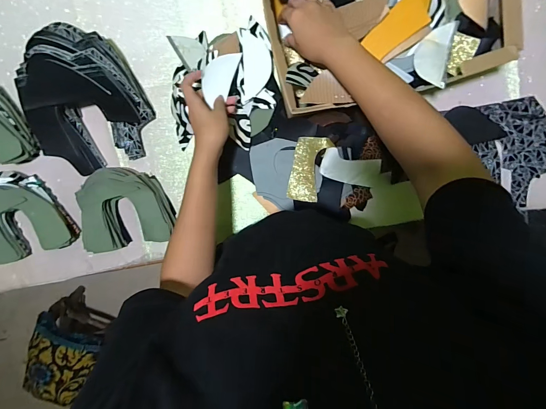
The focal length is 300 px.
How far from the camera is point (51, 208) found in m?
0.547

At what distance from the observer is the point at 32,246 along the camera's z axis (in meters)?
0.596

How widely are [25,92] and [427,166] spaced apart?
23.48 inches

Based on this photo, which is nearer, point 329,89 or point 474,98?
point 329,89

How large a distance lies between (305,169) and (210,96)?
19.8 cm

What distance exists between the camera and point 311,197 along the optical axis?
21.15 inches

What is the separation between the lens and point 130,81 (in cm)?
50.5

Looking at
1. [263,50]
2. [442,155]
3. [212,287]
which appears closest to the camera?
[212,287]

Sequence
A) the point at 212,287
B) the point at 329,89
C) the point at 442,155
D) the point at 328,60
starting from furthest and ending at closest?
the point at 329,89 → the point at 328,60 → the point at 442,155 → the point at 212,287

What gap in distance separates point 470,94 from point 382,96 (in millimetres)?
262

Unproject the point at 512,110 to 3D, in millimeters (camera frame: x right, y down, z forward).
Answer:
(400, -157, 517)

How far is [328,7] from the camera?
16.89 inches

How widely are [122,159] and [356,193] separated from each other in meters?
0.443

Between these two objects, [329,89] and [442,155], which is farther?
[329,89]

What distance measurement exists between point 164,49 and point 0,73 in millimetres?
321

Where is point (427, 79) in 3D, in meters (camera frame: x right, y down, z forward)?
(0.217, -0.177, 0.432)

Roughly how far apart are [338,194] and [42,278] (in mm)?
615

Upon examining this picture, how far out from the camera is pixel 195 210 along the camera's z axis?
0.424 m

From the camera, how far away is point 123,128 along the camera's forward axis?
53.2cm

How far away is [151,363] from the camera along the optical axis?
206 mm

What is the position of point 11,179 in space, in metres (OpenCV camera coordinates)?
(-0.492, -0.048, 0.549)

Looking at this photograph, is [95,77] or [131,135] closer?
[95,77]

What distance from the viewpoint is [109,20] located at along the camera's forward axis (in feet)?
1.723
